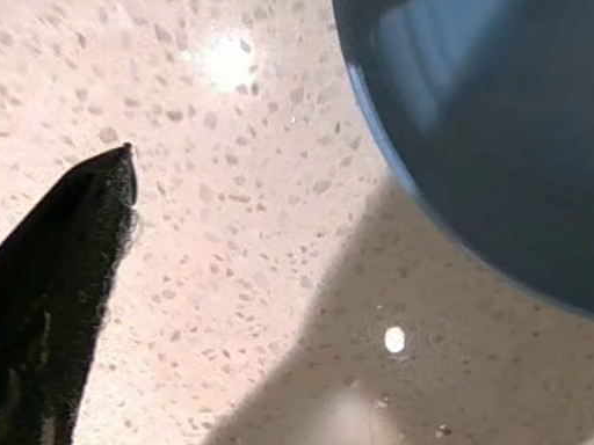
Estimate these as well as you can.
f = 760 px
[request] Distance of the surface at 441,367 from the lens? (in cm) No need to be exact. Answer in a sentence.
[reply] That's 26 centimetres.
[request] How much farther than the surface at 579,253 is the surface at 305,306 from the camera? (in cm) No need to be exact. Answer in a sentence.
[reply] The surface at 305,306 is 5 centimetres farther back.
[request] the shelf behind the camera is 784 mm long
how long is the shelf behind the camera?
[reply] the shelf is 784 mm long.
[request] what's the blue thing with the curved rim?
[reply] it's a dish of some kind, like a plate or shallow bowl.
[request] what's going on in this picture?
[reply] a black gripper finger hangs over a pale speckled counter, with part of a blue dish at the upper right and a shadow beside it.
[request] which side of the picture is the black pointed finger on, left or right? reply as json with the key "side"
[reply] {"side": "left"}
